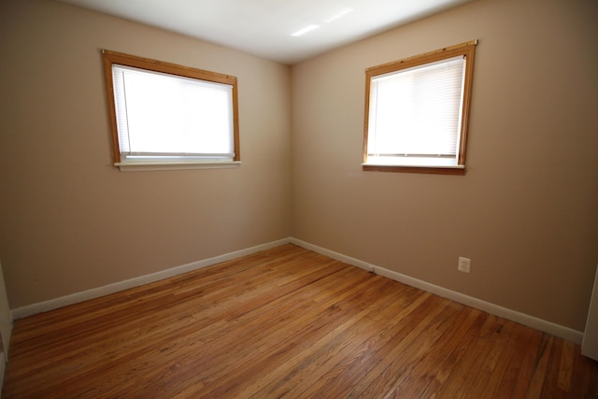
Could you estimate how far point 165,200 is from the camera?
274 centimetres

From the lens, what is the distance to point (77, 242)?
2.29 metres

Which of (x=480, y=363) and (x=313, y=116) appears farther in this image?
(x=313, y=116)

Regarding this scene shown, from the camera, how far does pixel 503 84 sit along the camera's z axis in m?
1.98

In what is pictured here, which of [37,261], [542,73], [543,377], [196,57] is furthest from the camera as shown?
[196,57]

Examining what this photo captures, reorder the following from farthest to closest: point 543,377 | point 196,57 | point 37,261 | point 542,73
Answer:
point 196,57 → point 37,261 → point 542,73 → point 543,377

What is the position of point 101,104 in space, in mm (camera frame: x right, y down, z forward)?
(-1743, -840, 2301)

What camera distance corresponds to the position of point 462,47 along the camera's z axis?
6.97 ft

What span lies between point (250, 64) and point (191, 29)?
0.83m

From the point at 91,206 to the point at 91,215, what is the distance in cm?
8

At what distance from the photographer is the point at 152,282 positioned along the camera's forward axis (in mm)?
2715

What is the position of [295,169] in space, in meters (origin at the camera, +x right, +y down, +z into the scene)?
(-0.05, -0.44, 3.80)

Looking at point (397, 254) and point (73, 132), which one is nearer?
point (73, 132)

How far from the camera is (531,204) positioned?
193 centimetres

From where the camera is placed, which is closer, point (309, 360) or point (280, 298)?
point (309, 360)

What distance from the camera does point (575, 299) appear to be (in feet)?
5.98

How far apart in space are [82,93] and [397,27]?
289 centimetres

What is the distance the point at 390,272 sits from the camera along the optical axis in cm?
281

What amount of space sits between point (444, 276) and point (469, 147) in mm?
1177

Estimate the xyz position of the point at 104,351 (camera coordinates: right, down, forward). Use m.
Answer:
(-1.31, 1.03, 1.76)

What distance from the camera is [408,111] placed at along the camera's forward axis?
2.52 meters

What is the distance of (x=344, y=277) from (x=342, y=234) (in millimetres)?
605

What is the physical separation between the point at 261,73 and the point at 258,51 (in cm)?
26
